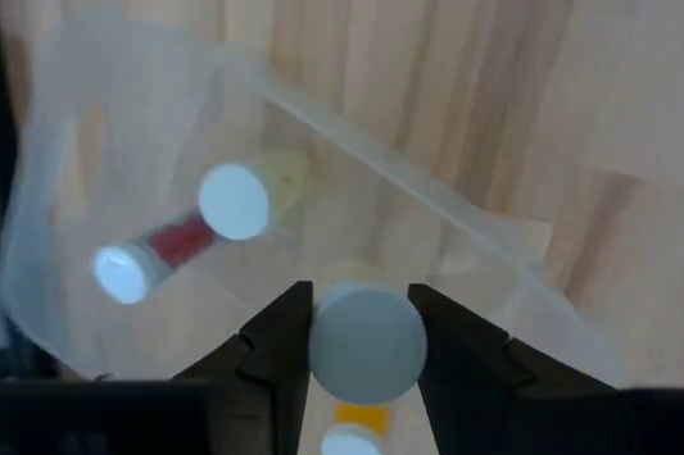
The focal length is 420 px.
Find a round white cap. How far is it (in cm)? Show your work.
Location: (234, 196)
Edges: (234, 164), (234, 240)
Size in the image = 240 - 164 = 76 px
True size: about 2.5 cm
Distance from the camera = focal length * true size / size in the image = 420 * 2.5 / 76 = 13.8 cm
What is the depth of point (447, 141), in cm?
17.4
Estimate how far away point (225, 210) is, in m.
0.14
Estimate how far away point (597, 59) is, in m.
0.15
